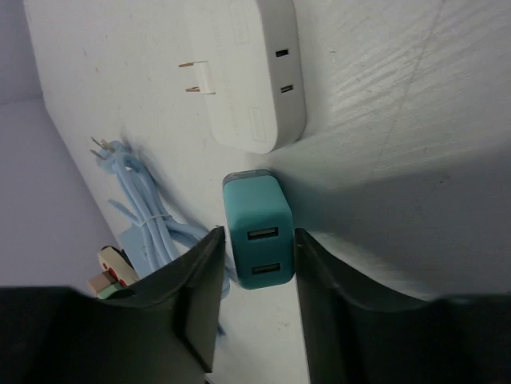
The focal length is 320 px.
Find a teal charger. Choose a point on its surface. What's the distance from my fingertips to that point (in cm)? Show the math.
Where the fingertips would meet: at (258, 235), depth ~ 14.9 cm
Teal charger: at (258, 211), depth ~ 12.5 cm
Ahead = object depth - fingertip depth = 12.5 - 14.9 = -2.4 cm
Right of the fingertips ~ 0.0 cm
Down from the fingertips ~ -1.2 cm
Distance = sqrt(ahead**2 + right**2 + down**2) = sqrt((-2.4)**2 + 0.0**2 + (-1.2)**2) = 2.7 cm
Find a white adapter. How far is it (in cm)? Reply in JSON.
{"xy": [247, 67], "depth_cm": 11.8}
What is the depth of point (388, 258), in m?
0.126
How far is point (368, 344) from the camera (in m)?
0.051
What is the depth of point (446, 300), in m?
0.034
